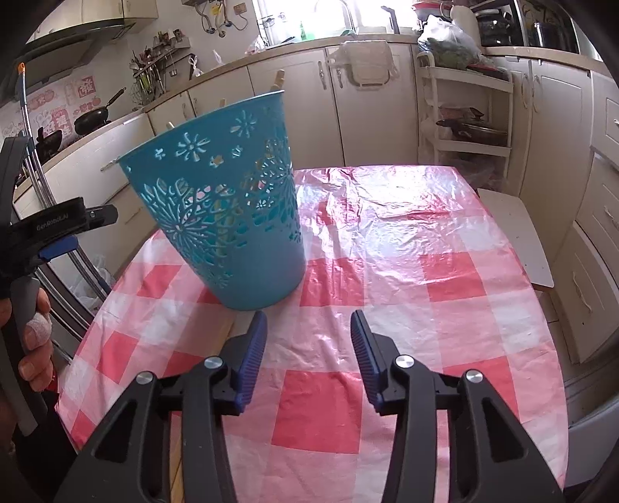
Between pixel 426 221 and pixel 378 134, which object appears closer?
pixel 426 221

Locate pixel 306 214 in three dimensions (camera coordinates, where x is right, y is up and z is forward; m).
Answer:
(-0.003, 0.057, 0.297)

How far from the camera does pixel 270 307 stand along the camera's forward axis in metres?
0.200

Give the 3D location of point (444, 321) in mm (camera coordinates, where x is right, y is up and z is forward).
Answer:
(102, -47, 155)

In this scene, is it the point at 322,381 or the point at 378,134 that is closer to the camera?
the point at 322,381

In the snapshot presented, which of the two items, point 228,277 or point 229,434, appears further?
point 228,277

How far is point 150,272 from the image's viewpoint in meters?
0.271

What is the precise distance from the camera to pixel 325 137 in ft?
3.334

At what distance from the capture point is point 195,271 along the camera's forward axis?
0.176 meters

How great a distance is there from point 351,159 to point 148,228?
3.976ft

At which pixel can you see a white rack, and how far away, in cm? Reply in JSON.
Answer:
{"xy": [474, 147], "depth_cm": 65.8}

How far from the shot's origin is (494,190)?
0.772 m

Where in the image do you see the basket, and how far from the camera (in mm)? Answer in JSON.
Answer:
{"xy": [228, 201], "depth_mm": 129}

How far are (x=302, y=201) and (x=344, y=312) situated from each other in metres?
0.189

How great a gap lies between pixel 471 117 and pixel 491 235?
0.855 m

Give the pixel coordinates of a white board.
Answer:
(515, 232)

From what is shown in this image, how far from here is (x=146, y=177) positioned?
0.105 metres

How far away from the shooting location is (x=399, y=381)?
7.2cm

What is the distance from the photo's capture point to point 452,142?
0.679 metres

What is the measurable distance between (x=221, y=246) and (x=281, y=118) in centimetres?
9.2

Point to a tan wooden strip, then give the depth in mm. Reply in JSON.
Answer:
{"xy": [225, 331], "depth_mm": 189}
